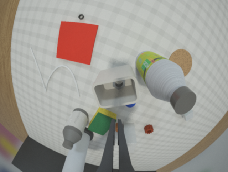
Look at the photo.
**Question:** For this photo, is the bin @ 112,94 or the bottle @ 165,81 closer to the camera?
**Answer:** The bottle.

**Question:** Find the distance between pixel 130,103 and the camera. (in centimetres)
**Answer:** 20.9 centimetres.

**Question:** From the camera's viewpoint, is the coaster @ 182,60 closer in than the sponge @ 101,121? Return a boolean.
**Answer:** True

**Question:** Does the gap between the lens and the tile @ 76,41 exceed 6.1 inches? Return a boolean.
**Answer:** True

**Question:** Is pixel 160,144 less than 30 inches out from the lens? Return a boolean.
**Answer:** True

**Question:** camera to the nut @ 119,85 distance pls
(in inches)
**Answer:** 10.5 inches.

